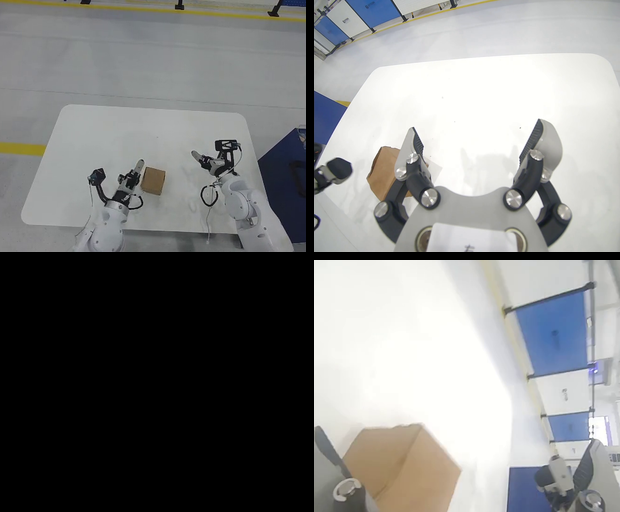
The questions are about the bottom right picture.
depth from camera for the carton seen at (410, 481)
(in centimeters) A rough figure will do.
17 cm.
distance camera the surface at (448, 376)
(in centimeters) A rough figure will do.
43 cm.
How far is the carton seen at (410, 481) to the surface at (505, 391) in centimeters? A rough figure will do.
60 cm.
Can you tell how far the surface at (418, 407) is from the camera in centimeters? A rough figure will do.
33 cm.
